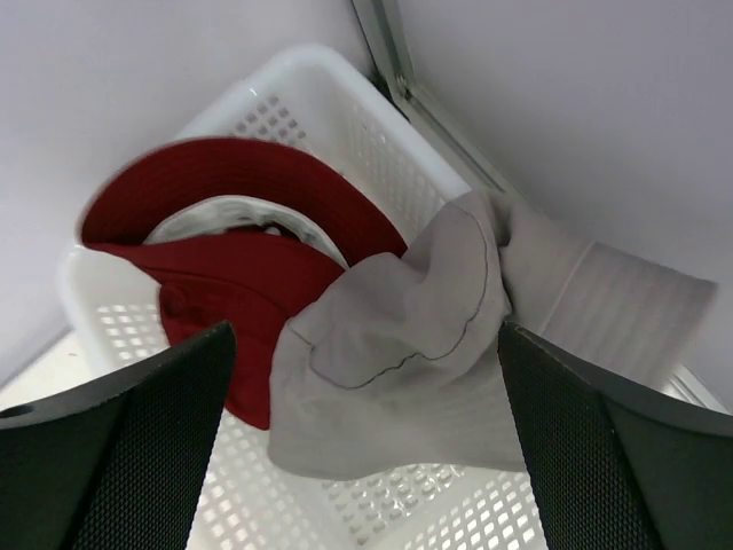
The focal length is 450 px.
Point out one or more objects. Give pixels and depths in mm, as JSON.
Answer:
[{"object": "grey hat", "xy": [395, 356], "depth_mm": 245}, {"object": "dark red hat", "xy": [230, 268], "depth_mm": 327}, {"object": "white slatted basket", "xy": [309, 80], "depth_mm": 325}]

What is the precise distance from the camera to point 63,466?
2.68 inches

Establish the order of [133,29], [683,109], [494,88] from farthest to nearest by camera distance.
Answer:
[494,88], [133,29], [683,109]

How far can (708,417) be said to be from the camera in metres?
0.074

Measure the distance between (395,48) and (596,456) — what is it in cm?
36.6

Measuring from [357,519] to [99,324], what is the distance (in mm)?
239

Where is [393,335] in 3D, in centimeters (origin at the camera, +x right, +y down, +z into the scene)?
(1.1, 3.0, 23.9)

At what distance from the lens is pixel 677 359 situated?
0.191 metres

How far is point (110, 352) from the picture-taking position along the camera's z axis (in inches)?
12.15

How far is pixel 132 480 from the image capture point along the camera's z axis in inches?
3.45

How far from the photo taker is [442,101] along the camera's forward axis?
0.398 metres

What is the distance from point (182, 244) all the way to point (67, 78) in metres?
0.120

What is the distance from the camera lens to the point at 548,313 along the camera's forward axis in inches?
8.83

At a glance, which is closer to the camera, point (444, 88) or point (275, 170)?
point (275, 170)

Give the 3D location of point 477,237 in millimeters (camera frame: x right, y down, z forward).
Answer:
(54, -21, 229)

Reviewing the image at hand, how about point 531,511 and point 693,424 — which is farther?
point 531,511

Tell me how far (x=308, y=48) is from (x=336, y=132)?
0.068 metres

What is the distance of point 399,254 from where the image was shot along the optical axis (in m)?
0.323
